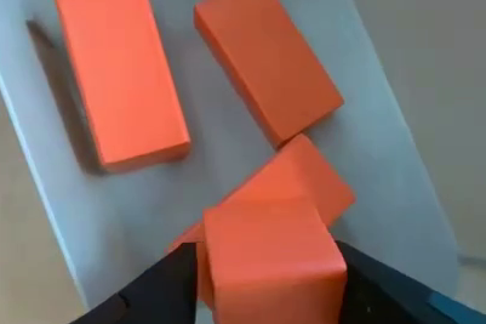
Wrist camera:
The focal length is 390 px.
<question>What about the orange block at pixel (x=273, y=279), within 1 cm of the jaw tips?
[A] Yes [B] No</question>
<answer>B</answer>
